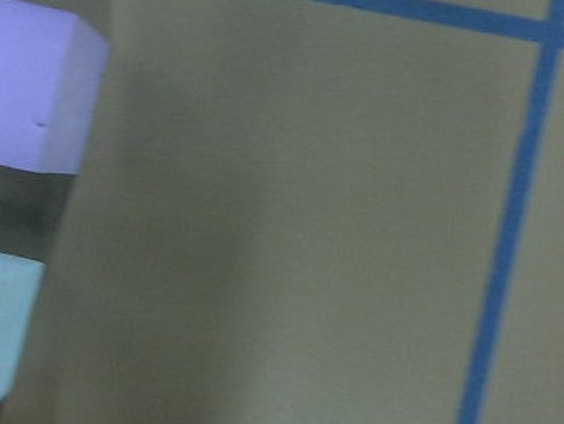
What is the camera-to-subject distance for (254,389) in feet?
1.067

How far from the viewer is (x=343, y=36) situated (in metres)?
0.318

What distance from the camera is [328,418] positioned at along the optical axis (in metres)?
0.327

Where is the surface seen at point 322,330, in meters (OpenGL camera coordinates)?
(0.018, -0.053, -0.325)

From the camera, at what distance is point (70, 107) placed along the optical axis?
28.1 centimetres

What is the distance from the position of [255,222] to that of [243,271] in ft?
0.075

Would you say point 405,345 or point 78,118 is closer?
point 78,118

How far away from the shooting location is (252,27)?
317 mm

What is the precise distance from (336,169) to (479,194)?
66mm

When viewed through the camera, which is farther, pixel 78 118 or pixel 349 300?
pixel 349 300

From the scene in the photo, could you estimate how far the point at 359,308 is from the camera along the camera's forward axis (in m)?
0.325

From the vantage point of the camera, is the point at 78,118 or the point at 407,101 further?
the point at 407,101

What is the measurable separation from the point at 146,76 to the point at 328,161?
0.091m

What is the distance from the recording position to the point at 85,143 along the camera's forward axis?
318mm

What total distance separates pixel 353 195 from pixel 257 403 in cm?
10.2

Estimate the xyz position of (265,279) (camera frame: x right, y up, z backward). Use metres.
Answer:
(-0.008, -0.030, -0.323)

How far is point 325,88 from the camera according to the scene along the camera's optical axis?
0.319 metres

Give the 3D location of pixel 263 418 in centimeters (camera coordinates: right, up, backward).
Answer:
(-0.8, -9.2, -32.6)

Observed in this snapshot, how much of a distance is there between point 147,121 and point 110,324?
0.092 meters

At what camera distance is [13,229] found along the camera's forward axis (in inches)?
12.55

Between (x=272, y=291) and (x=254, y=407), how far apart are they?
0.171 feet
